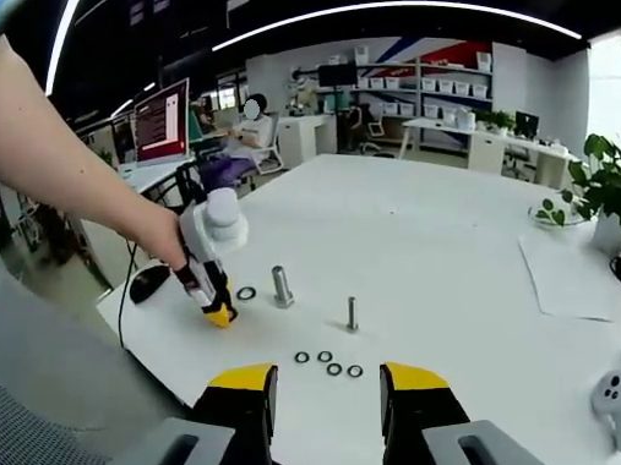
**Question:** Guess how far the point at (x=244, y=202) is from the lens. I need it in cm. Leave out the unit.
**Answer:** 81.3

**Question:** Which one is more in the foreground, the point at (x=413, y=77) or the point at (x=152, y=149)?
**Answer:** point at (x=152, y=149)

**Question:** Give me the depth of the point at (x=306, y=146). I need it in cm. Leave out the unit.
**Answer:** 413.8

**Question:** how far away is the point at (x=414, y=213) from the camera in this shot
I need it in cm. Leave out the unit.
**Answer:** 62.8

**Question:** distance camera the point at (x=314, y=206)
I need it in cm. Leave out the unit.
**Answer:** 72.1

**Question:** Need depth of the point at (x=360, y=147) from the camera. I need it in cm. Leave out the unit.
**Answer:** 493.2

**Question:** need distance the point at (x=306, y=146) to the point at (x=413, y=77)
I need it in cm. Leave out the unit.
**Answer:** 328.3

